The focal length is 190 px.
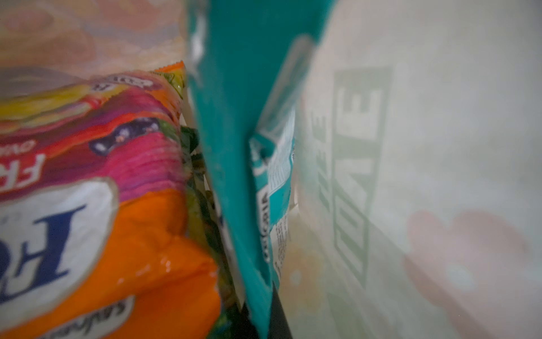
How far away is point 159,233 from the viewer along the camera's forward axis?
0.061 meters

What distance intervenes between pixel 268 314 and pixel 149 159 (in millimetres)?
68

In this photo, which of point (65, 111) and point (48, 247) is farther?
point (65, 111)

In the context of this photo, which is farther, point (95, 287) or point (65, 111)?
point (65, 111)

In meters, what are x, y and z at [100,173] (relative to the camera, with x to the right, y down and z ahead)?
(-0.054, -0.003, 0.064)

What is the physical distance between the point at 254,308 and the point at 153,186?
0.054 m

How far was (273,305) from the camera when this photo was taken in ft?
0.236

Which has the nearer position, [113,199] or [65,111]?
[113,199]

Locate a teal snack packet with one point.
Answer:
[235,147]

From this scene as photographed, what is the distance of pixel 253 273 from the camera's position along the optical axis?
0.237ft

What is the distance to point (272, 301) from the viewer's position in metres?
0.073

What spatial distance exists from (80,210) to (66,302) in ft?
0.090

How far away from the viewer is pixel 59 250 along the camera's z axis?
62 mm

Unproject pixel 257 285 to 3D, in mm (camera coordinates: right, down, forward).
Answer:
(-1, 37, 72)

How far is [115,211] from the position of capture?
0.061 m

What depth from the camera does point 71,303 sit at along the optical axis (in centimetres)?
6.0

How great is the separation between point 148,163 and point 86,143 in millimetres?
27

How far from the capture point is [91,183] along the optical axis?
0.063 metres
